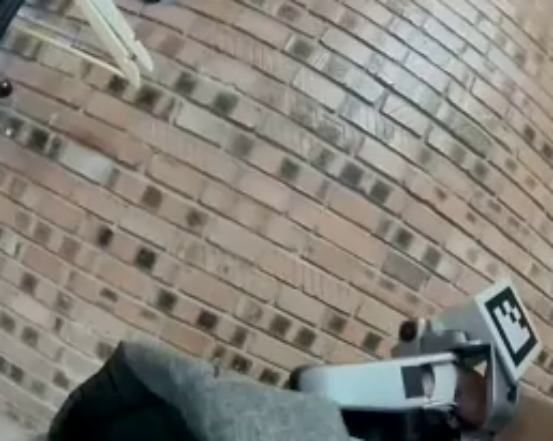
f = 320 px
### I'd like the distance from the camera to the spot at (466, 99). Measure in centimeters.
70.7

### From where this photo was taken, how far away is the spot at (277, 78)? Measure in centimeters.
67.1

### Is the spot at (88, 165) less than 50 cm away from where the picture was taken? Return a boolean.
false

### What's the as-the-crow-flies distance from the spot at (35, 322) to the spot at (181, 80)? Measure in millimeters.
623

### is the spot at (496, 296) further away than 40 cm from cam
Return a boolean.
false

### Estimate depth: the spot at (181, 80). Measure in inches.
25.8

